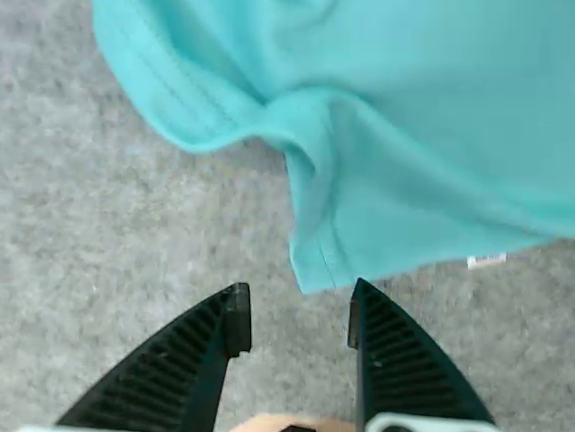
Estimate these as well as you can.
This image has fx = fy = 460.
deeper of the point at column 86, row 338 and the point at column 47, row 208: point at column 86, row 338
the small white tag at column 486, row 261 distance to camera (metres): 0.176
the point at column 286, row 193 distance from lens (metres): 0.160
